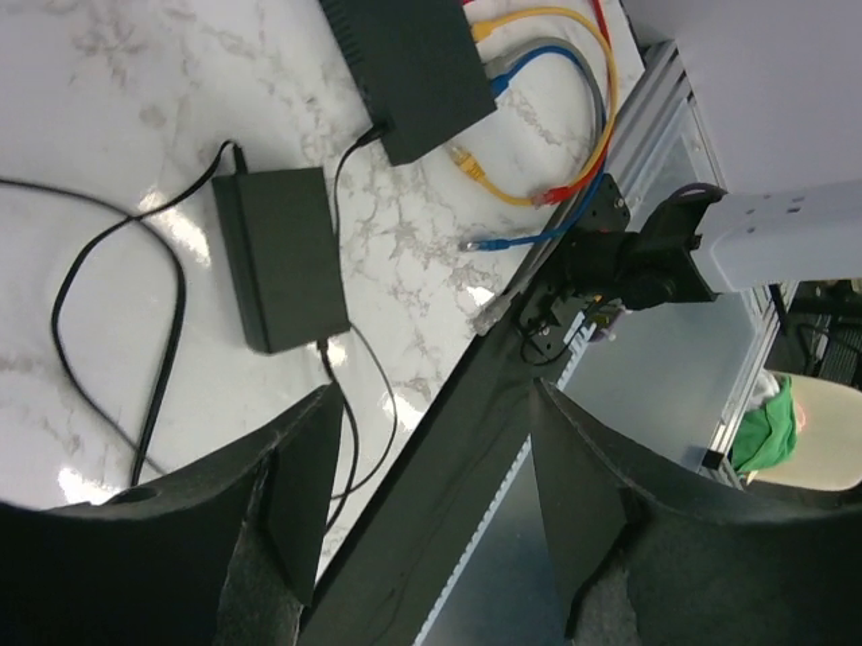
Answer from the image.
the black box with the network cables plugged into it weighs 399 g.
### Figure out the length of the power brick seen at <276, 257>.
10 cm

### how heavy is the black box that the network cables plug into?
399 g

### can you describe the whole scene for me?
two dark gripper fingers reach in from the bottom over a shiny white marble-look surface holding two black boxes, black cords and yellow, red, blue and grey network cables. to the right, past the edge of the surface, there's metal framing, a pale arm-like part with a black joint, and a light bin with something green in it.

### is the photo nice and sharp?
no, it's a bit soft and blurry overall.

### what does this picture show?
a gripper's view of a marble-patterned surface with black boxes, black cords and colorful network cables on it, next to some metal framing.

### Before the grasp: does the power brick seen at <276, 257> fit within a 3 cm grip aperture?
no

